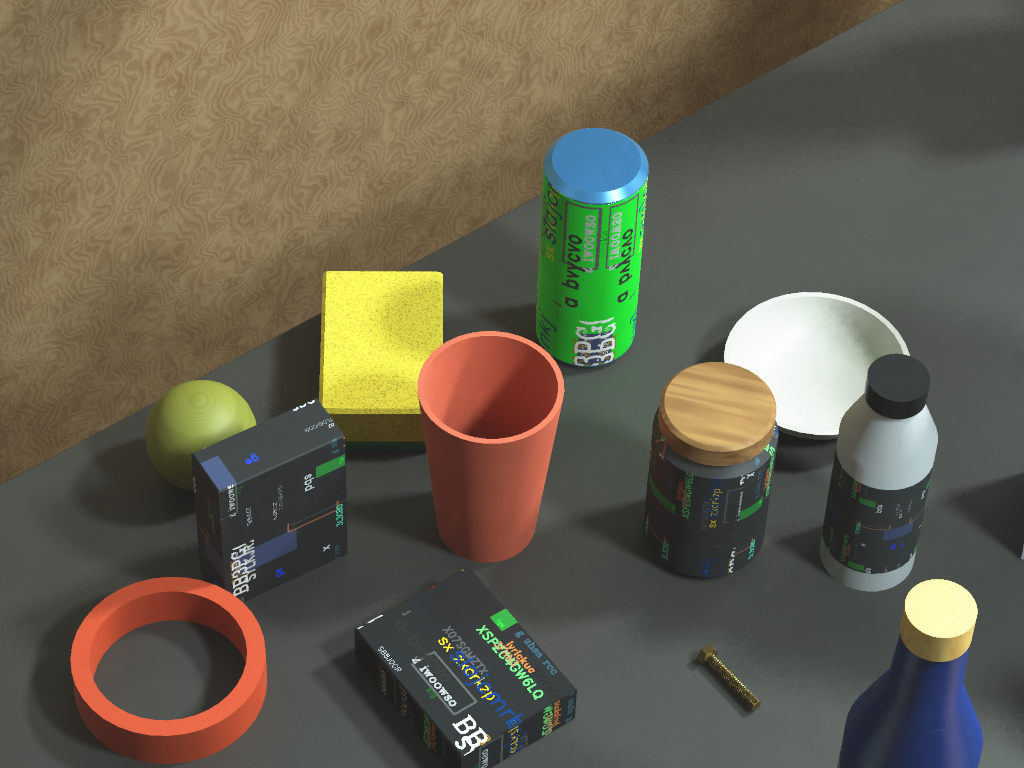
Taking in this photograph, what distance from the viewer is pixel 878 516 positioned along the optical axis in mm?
1588

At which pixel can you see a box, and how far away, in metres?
(271, 501), 1.573 metres

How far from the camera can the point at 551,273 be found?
66.07 inches

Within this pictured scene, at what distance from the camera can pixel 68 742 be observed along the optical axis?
5.133 ft

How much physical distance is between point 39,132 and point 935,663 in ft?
2.627

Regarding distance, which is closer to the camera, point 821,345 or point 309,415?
point 309,415

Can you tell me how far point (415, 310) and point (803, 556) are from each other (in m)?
0.242

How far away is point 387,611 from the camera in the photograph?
5.211 ft

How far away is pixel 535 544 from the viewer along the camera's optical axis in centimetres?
164.9

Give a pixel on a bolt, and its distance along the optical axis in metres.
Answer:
(727,676), 1.591 metres

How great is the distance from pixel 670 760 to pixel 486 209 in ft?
2.628

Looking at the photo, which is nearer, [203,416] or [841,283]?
[203,416]

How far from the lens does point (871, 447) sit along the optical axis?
61.35 inches

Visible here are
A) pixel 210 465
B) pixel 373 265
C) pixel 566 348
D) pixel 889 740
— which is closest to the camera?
pixel 889 740

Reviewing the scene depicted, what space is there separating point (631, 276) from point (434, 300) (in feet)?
0.352

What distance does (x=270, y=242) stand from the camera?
2166 millimetres

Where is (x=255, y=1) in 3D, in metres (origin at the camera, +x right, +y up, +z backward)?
(-0.157, 0.235, -1.996)

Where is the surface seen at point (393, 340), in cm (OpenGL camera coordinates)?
(-6.2, 2.3, -169.2)

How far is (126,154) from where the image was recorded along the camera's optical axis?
2013mm
